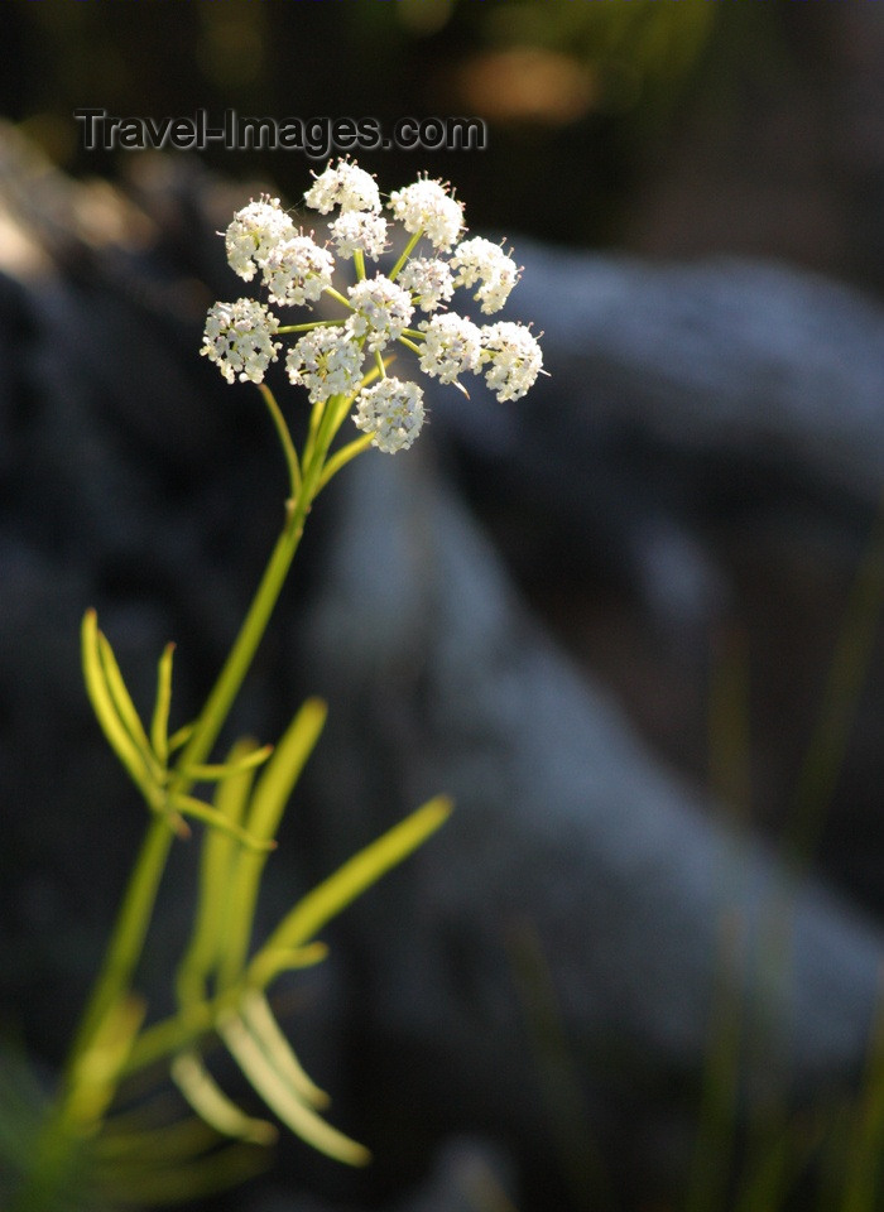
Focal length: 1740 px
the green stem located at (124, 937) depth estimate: 25.8 centimetres.
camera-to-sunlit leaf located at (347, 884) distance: 27.9 centimetres.
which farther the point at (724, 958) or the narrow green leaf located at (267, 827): The point at (724, 958).
